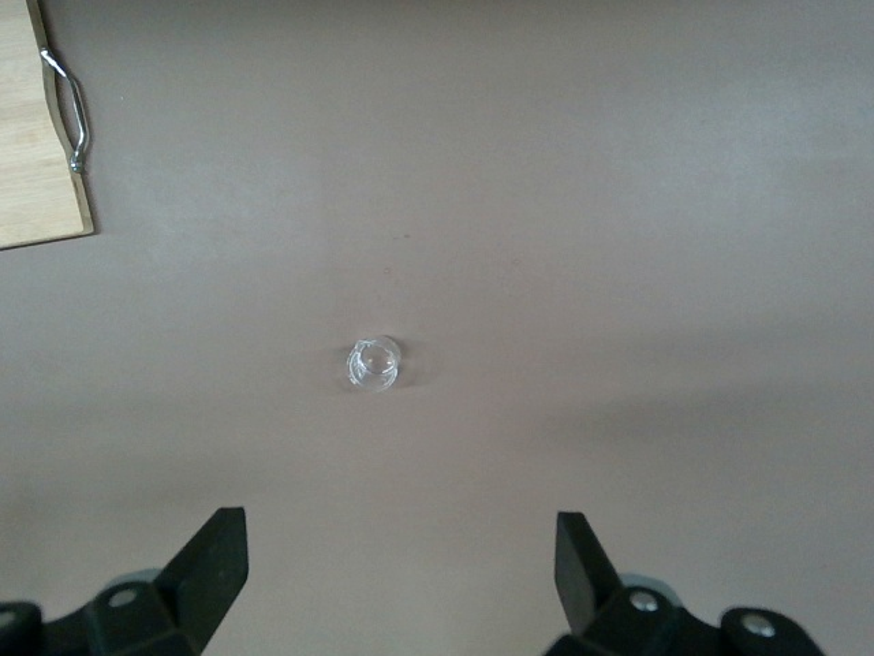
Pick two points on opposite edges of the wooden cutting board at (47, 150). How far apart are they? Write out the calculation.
Actual size: about 19.0 cm
Edges: (47, 41), (47, 241)
Size in pixels = 241 - 41 = 200 px
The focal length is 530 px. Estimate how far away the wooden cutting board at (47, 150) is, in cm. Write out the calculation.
Depth = focal length * actual size / size in pixels = 530 * 19.0 / 200 = 50.4 cm
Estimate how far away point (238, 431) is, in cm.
57.1
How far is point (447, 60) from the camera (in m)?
0.509
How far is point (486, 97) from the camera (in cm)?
51.3
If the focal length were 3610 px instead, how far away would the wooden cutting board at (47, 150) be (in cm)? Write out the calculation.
Depth = focal length * actual size / size in pixels = 3610 * 19.0 / 200 = 342.9 cm
